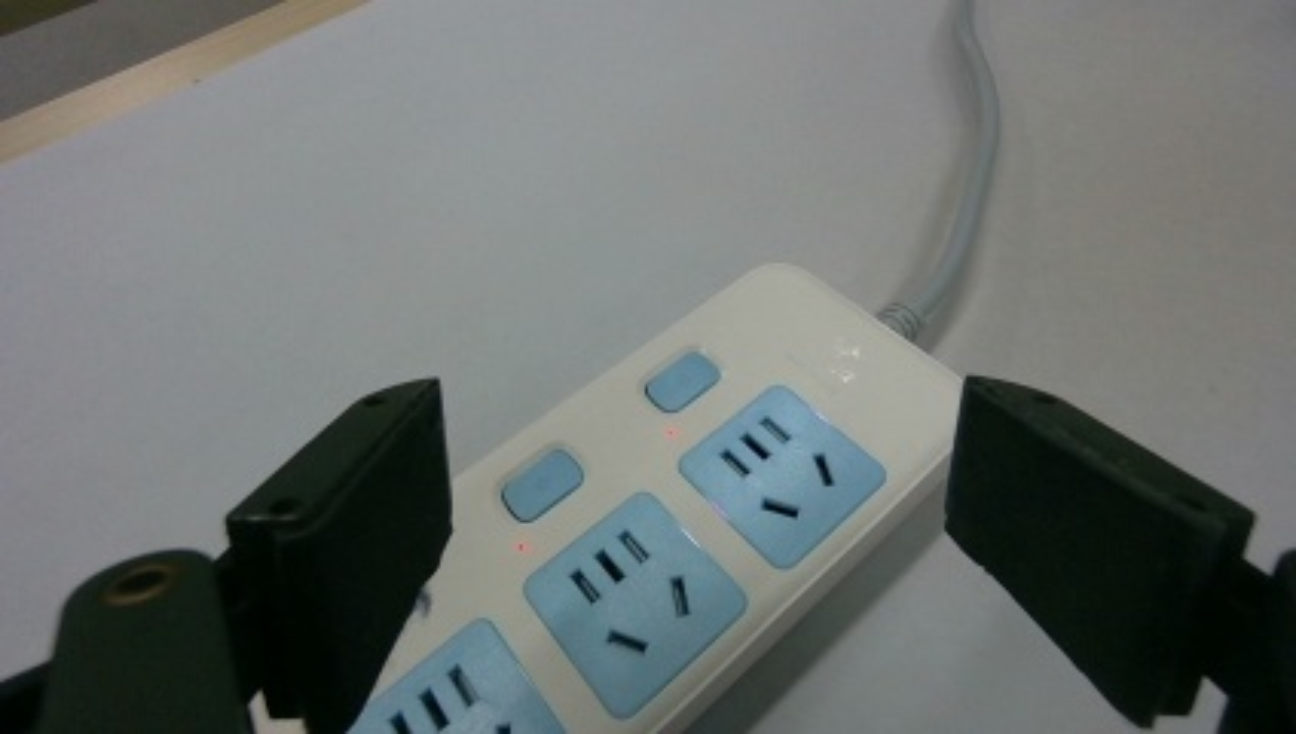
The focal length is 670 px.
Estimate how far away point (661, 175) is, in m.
0.258
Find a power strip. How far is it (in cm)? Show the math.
Pixel: (673, 512)
Edge pixels: (534, 425), (755, 659)
Size in the image = √((755 − 534)² + (659 − 425)²) = 322 px
Real size ≈ 7.1 cm
Distance from the camera = focal length × real size ÷ size in the image = 670 × 7.1 ÷ 322 = 14.8 cm
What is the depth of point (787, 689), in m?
0.149
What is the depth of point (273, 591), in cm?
6.4
